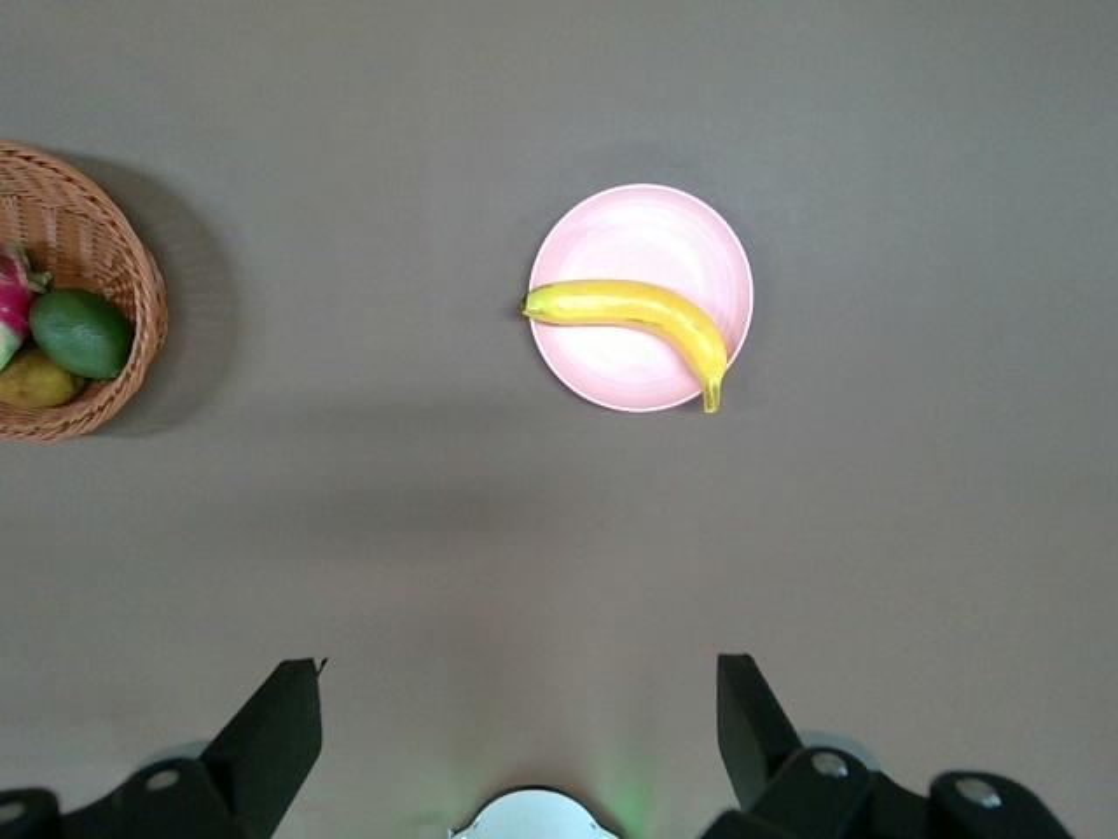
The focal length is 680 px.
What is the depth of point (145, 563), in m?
0.671
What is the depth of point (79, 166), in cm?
59.9
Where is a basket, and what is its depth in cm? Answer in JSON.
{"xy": [75, 235], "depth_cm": 59.3}
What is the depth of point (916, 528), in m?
0.659
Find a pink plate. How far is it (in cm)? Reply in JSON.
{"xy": [638, 231], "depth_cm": 60.1}
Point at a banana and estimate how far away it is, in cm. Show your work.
Position in the image: (647, 306)
Endpoints: (558, 281), (725, 370)
Apparent span = √((725 - 558)² + (370 - 281)²) = 189 px
Physical span ≈ 16.3 cm
Distance from the camera = focal length × physical span / apparent span = 680 × 16.3 / 189 = 58.6 cm
